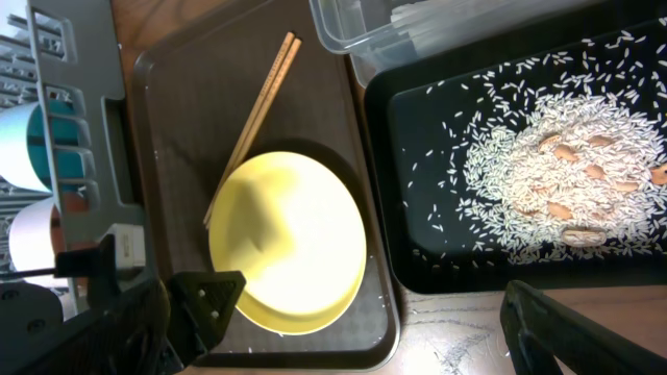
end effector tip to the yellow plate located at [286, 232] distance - 272 millimetres
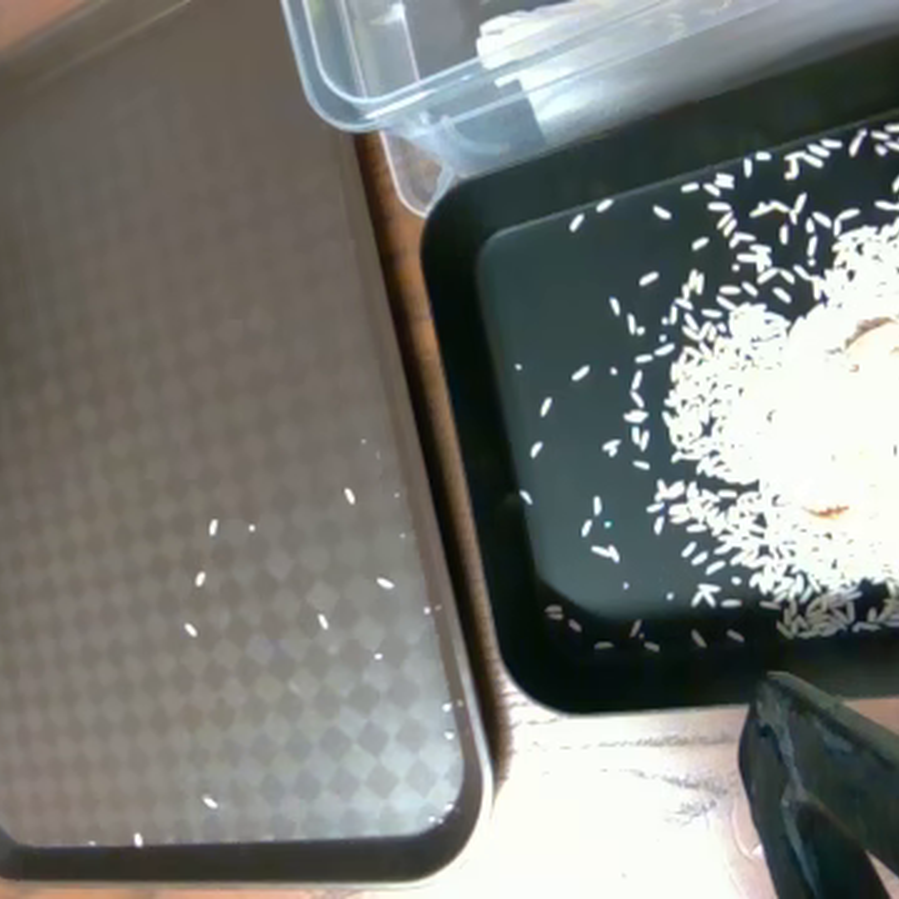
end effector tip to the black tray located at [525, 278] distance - 251 millimetres
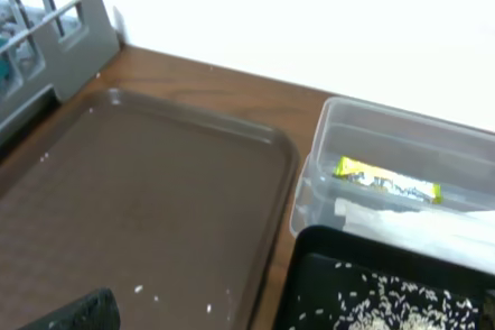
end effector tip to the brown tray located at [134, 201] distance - 352 millimetres
